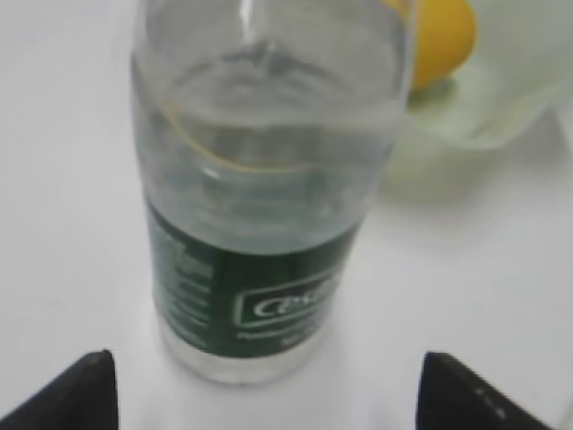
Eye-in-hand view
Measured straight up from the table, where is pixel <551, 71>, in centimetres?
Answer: It's 2.8 cm up.
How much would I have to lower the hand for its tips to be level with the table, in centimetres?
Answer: I'd estimate 5.4 cm.
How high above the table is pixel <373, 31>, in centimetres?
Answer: Its height is 2.5 cm.
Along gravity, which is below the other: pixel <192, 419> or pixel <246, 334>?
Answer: Pixel <192, 419> is lower.
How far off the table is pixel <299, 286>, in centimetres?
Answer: Its height is 5.8 cm.
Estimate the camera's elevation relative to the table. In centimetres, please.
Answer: It's 17.0 cm up.
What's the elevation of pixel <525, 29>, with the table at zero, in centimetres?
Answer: It's 2.5 cm up.
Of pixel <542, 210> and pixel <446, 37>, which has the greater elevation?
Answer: Pixel <446, 37> is higher.
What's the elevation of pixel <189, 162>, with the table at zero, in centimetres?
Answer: Its height is 9.4 cm.
